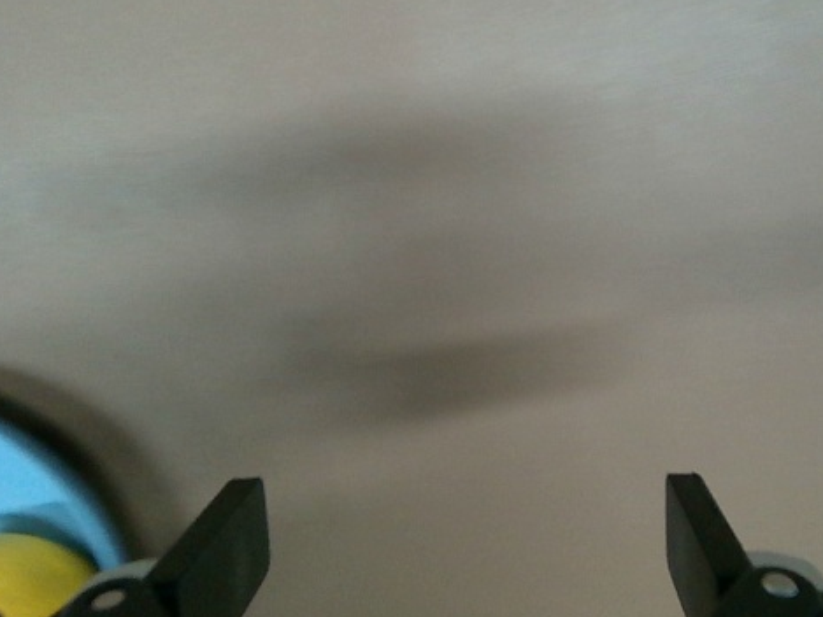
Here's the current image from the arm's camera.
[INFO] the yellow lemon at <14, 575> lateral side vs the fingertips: left
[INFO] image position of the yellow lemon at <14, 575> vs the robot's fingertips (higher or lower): lower
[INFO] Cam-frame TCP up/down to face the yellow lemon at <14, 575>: down
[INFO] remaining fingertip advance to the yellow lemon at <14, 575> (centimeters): 11.2
